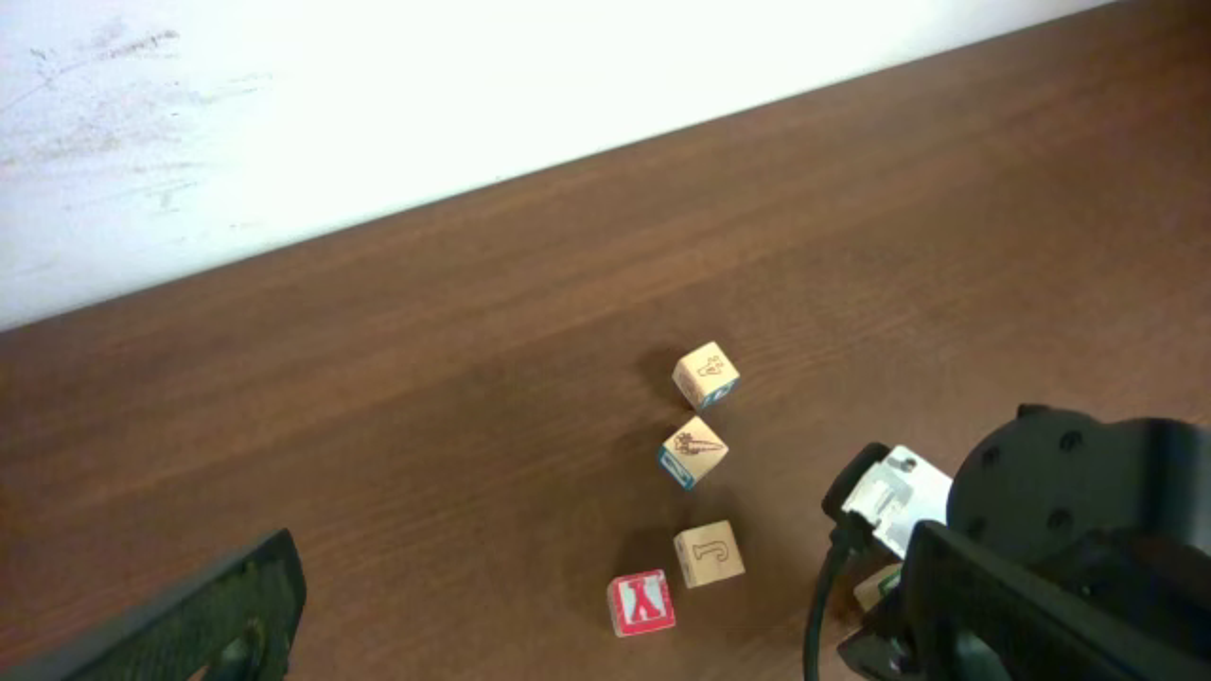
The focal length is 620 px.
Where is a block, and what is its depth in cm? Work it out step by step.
Location: (708, 551)
Edges: (679, 562), (737, 544)
Span in the image = √((737 - 679)² + (562 - 544)²) = 61 px
Actual span ≈ 3.5 cm
Distance = focal length × actual span / span in the image = 620 × 3.5 / 61 = 35.6 cm
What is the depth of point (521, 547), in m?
0.377
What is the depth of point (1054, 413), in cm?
19.4
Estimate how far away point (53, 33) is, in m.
0.296
